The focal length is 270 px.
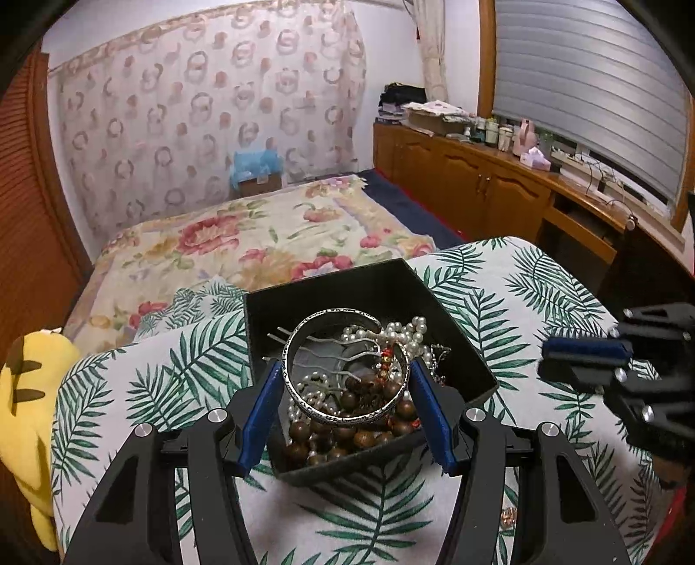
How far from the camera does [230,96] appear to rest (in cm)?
129.8

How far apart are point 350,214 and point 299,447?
98.2 cm

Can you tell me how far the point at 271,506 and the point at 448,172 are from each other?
168.3 centimetres

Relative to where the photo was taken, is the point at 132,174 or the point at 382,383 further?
the point at 132,174

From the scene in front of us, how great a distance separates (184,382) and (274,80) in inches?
77.89

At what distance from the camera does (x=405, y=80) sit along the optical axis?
1.65 meters

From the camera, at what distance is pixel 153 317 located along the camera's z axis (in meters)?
0.59

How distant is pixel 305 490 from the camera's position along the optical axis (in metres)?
0.13

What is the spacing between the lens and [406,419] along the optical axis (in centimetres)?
14.9

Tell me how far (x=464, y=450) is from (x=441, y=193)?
5.604 ft

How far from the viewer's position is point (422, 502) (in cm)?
12.6

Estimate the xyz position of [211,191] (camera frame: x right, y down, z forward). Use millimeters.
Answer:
(-989, -759, 1656)

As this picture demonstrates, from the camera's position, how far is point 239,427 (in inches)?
2.83

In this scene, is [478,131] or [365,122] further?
[365,122]

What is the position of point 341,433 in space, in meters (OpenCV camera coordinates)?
(-0.004, 0.080, 0.142)

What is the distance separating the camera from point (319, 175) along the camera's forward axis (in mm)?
1932

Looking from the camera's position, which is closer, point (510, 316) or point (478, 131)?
point (510, 316)

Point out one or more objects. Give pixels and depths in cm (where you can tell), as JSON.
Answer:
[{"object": "open black box", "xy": [451, 343], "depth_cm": 16.7}, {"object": "silver bangle", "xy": [345, 383]}]
